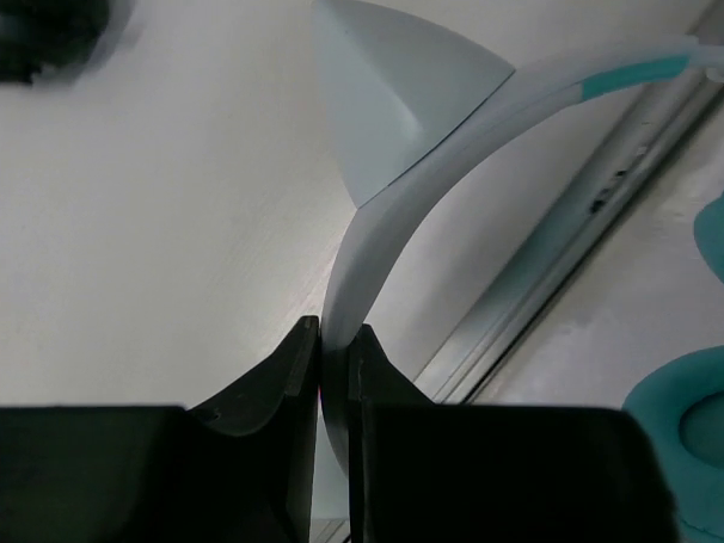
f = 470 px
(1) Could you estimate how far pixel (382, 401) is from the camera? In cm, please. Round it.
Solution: Roughly 8 centimetres.
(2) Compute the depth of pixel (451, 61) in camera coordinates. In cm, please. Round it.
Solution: Estimated at 11 centimetres.
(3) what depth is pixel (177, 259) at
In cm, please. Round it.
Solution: That's 37 centimetres.
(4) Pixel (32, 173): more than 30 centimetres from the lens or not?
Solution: yes
